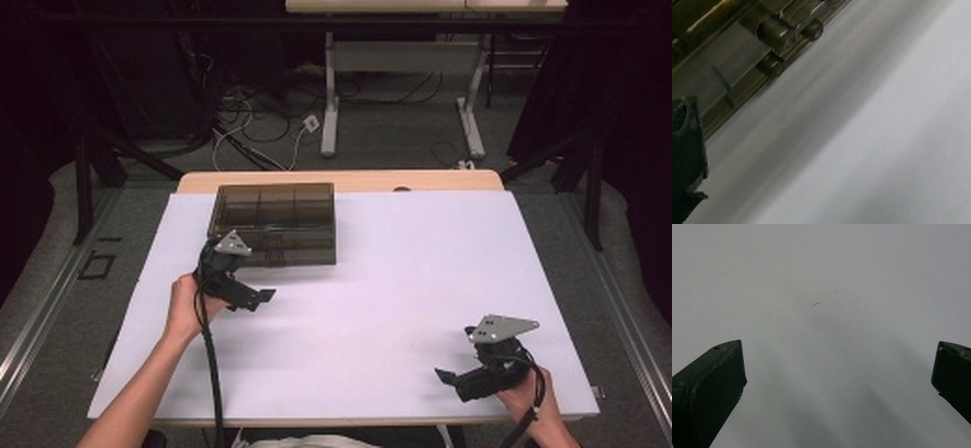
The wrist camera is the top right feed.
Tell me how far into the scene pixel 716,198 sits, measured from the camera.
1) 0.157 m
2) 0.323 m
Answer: 1) 0.157 m
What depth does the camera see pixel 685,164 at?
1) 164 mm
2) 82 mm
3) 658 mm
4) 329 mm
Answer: 2) 82 mm
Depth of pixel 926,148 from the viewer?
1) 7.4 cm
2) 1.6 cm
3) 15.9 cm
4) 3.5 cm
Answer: 3) 15.9 cm
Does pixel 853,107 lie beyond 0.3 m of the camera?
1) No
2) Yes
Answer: 1) No
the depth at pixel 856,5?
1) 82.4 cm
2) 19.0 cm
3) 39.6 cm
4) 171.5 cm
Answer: 2) 19.0 cm
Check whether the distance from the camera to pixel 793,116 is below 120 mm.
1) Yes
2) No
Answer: 2) No
